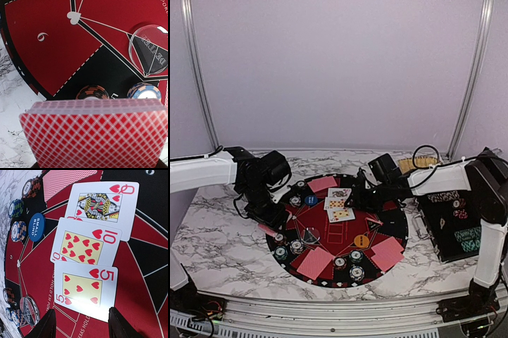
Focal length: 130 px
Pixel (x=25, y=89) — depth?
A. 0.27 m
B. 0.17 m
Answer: B
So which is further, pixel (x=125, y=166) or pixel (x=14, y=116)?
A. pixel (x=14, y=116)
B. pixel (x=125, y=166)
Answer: A
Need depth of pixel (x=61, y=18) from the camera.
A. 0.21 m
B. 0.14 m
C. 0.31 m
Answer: B
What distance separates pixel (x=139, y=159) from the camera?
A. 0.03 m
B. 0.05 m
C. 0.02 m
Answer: B
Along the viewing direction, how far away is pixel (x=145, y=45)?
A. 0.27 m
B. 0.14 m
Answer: B
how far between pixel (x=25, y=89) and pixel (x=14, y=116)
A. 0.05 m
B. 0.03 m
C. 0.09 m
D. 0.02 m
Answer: A
